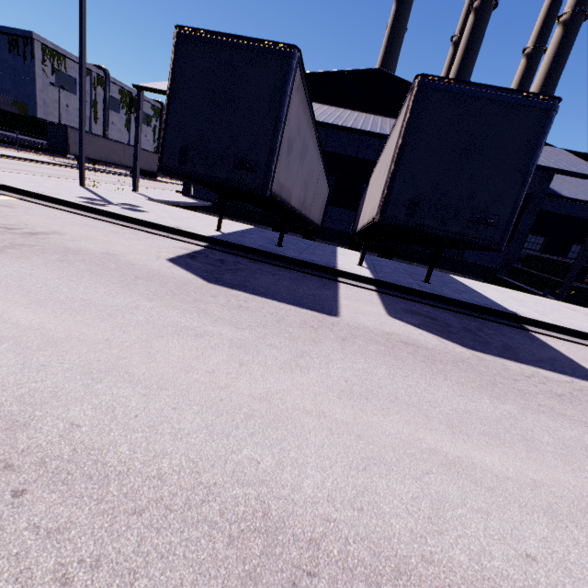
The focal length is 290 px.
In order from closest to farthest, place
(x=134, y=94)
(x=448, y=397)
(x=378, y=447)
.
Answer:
(x=378, y=447)
(x=448, y=397)
(x=134, y=94)

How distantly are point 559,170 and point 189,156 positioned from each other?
15.9 meters

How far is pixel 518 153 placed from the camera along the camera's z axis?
5621 millimetres

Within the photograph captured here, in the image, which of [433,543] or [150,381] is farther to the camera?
[150,381]

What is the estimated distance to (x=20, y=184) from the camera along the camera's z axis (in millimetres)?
10516

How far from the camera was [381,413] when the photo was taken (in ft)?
9.89

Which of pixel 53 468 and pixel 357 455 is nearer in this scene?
pixel 53 468

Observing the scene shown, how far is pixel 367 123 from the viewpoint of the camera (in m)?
15.7

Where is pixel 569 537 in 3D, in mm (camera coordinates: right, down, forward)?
(1993, 1766, 2129)

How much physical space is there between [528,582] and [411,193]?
580cm

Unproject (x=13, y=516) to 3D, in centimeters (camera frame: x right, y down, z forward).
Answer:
(-146, 116, 153)

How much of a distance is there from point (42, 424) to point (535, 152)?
8.09 meters

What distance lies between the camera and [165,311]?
13.5ft

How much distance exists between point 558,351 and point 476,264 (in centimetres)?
1600

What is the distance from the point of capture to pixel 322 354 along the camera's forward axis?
3.96 m

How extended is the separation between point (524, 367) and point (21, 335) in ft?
23.4

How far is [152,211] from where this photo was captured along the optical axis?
11.2 metres

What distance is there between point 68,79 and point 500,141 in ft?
222

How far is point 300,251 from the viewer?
10055 millimetres

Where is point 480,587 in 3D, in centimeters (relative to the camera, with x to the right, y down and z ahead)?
(108, 169, 170)

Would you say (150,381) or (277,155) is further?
(277,155)

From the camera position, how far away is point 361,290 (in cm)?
777

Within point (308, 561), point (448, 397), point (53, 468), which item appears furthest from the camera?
point (448, 397)
